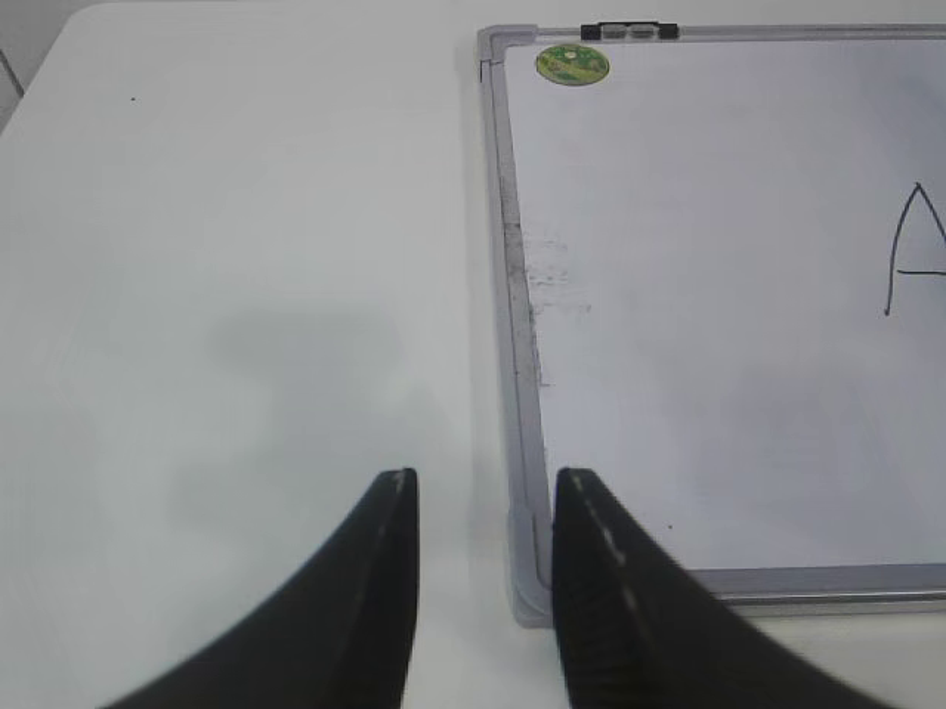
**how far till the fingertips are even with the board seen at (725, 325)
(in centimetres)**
27.3

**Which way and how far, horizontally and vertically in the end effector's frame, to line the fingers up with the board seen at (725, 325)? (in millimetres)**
right 133 and down 64

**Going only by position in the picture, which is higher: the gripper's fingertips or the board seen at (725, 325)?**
the board seen at (725, 325)

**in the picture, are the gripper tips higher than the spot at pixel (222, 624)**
yes

